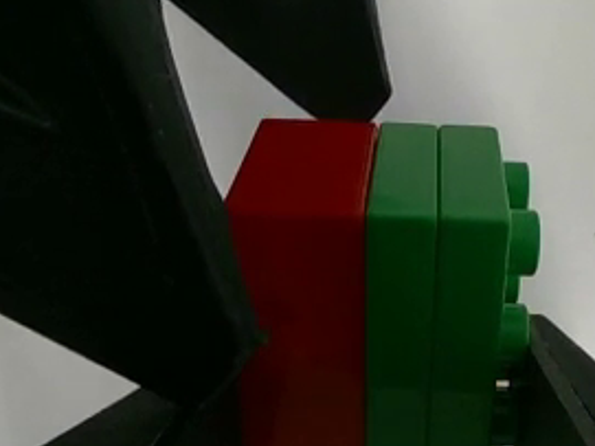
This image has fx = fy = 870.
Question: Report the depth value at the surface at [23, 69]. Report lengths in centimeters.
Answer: 8.1 centimeters

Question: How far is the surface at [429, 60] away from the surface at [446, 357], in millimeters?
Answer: 236 millimeters

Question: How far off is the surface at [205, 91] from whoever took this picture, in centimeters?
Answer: 36.0 centimeters

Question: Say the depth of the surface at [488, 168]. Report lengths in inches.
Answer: 4.8 inches

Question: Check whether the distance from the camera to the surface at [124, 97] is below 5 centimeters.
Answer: No

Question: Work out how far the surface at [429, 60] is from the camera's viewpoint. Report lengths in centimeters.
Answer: 34.1 centimeters

